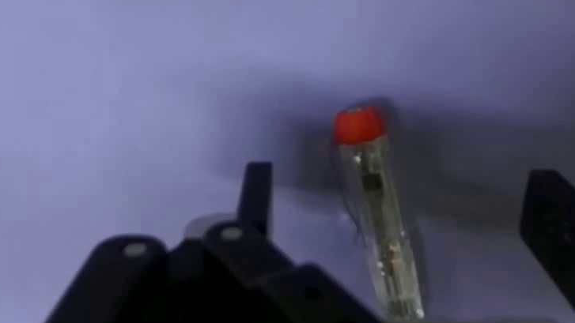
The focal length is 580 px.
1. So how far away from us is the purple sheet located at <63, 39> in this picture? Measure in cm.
The purple sheet located at <63, 39> sits about 17.9 centimetres away.
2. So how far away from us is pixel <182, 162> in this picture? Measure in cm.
Pixel <182, 162> sits about 18.9 centimetres away.
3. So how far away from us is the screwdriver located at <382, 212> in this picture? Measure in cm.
The screwdriver located at <382, 212> sits about 18.0 centimetres away.
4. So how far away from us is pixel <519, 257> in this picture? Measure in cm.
Pixel <519, 257> sits about 19.5 centimetres away.
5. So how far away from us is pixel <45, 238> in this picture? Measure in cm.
Pixel <45, 238> sits about 19.7 centimetres away.
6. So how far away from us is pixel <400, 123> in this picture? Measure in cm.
Pixel <400, 123> sits about 18.4 centimetres away.
